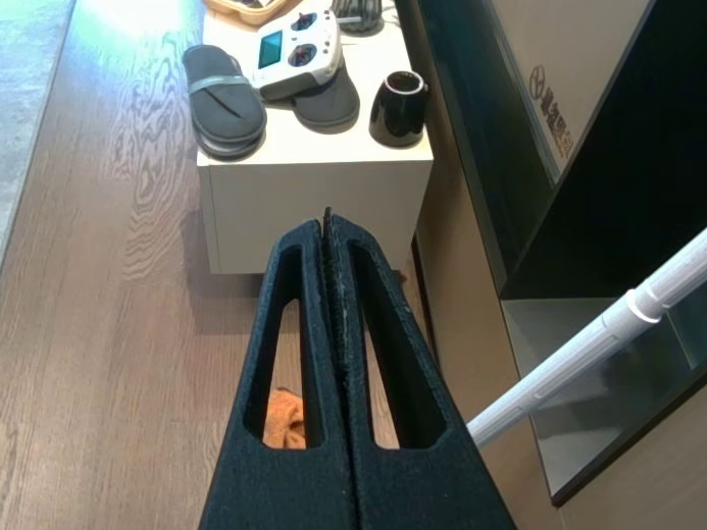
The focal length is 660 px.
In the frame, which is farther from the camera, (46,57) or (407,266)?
(46,57)

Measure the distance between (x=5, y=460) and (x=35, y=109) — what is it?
0.966m

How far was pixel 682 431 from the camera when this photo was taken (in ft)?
2.071

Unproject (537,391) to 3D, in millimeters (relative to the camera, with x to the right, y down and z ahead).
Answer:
(196, 138, 744)

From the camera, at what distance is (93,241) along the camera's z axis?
1405 mm

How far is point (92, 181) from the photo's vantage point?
150.9cm

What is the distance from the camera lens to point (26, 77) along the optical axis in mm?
1714

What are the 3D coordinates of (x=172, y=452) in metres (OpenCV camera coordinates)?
(-0.326, 0.336, 1.144)

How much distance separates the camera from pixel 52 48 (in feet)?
5.923

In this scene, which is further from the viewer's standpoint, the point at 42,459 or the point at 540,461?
the point at 42,459

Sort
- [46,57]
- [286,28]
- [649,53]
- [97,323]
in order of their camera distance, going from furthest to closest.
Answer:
1. [46,57]
2. [97,323]
3. [286,28]
4. [649,53]

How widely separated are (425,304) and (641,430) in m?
0.705

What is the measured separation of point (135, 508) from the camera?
3.530 feet

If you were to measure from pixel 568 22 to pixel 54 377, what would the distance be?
41.18 inches

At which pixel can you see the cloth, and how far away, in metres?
[286, 421], 1.131 metres

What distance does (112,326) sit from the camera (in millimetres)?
1283

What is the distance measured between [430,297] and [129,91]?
3.306 ft

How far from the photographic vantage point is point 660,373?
89.6 cm
